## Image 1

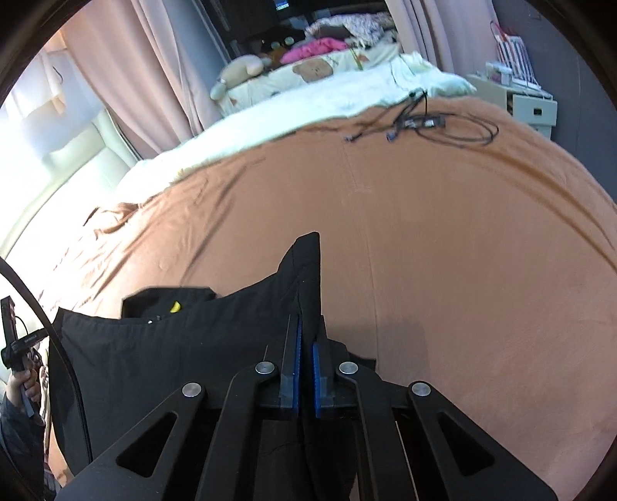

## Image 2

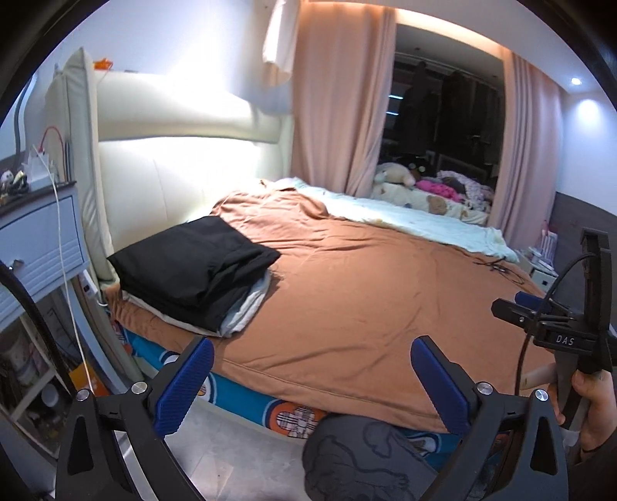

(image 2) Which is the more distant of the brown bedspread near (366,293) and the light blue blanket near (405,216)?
the light blue blanket
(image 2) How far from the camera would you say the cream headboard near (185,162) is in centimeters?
around 76.7 cm
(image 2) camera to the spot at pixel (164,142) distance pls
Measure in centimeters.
around 64.0 cm
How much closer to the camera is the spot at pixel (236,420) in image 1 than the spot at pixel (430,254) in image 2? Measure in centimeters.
96.6 cm
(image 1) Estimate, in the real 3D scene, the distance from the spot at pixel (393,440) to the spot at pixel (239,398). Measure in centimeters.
around 4.5 cm
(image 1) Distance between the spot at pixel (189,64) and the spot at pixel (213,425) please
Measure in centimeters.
around 142.4 cm
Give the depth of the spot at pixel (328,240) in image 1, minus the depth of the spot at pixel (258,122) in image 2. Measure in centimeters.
-102.3 cm
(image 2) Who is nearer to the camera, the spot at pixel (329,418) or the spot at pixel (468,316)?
the spot at pixel (329,418)
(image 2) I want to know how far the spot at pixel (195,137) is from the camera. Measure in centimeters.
around 80.4 cm
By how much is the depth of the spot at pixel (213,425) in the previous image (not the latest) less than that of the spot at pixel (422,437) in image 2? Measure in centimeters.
30.1 cm
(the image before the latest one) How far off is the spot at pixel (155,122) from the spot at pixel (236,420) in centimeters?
around 160.2 cm
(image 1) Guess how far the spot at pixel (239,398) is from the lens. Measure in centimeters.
around 6.2 cm
